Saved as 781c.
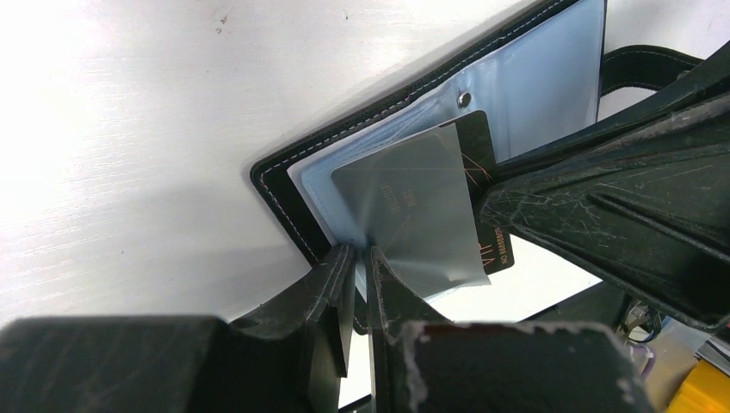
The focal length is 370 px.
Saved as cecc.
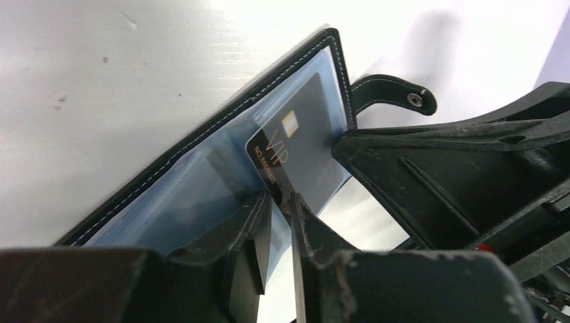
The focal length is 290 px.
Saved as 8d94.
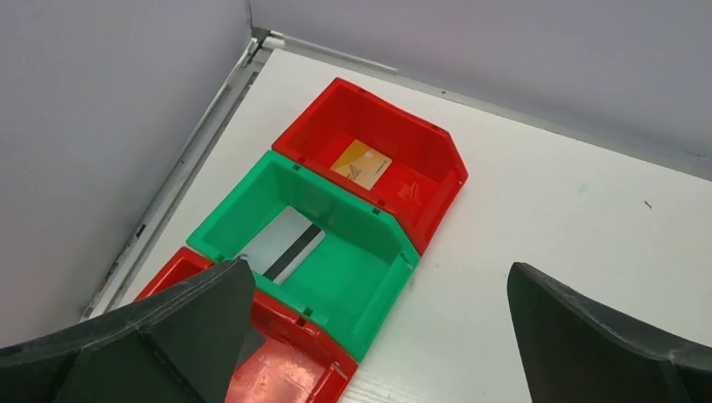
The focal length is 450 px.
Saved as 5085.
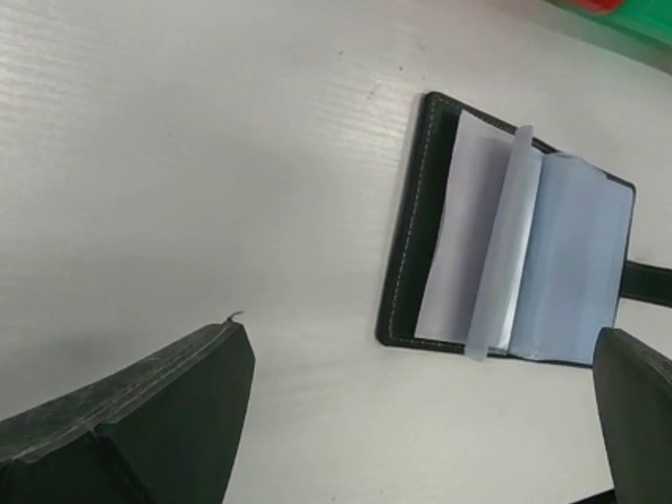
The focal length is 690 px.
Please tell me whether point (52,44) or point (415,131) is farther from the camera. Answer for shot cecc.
Point (415,131).
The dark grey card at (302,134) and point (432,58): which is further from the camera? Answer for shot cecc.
Point (432,58).
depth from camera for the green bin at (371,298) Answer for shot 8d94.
409 mm.
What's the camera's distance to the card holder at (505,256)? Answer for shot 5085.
292 mm.
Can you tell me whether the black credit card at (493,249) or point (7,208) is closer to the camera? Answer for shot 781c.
Point (7,208).
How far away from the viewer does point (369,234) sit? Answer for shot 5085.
264 mm.
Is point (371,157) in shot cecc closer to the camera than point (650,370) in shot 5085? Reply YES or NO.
NO.
